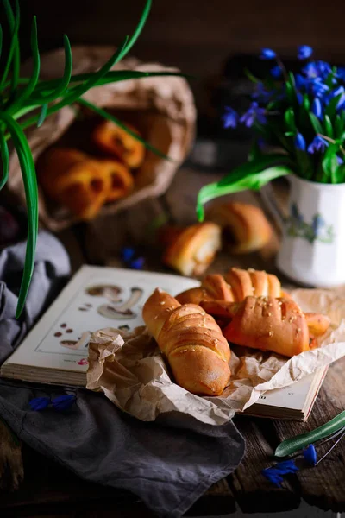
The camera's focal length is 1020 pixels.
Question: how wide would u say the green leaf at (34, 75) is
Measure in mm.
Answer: 7 mm.

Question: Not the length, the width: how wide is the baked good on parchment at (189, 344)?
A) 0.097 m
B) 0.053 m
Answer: B) 0.053 m

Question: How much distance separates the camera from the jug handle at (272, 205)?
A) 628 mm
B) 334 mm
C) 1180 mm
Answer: C) 1180 mm

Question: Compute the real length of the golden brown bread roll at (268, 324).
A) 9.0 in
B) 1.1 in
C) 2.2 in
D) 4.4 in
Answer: D) 4.4 in

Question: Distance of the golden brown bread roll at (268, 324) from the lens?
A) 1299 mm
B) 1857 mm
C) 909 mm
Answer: C) 909 mm

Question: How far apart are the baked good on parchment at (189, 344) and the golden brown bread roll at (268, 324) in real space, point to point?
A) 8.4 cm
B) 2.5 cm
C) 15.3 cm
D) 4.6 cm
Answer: A) 8.4 cm

